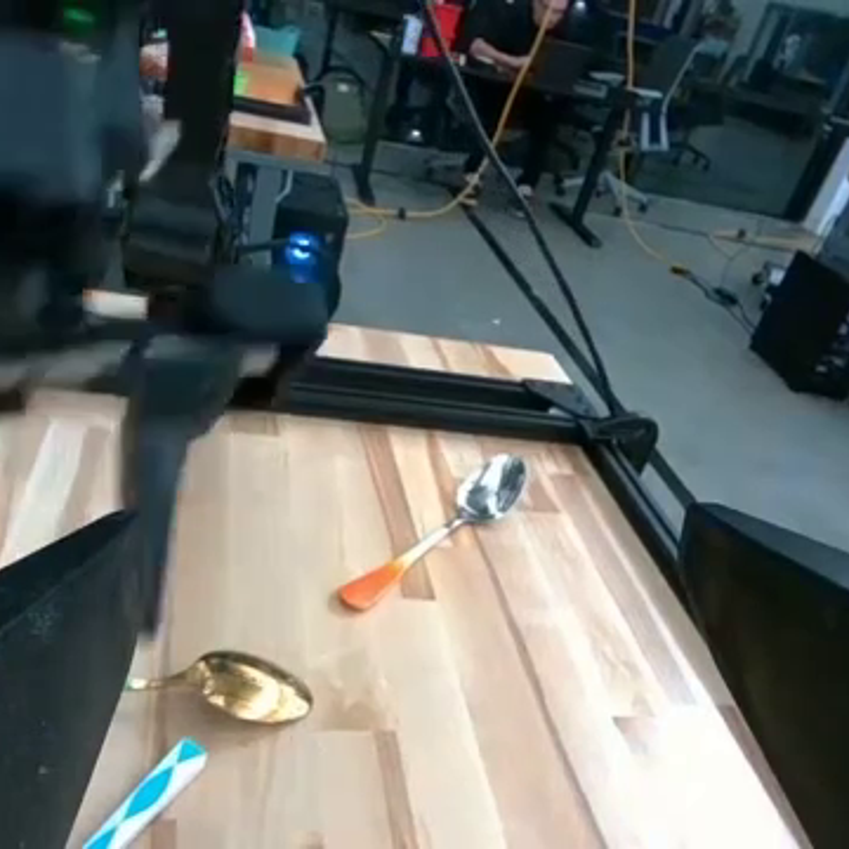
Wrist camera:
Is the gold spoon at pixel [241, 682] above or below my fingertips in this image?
below
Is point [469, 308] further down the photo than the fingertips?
no
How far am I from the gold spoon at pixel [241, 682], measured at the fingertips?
12.4 inches
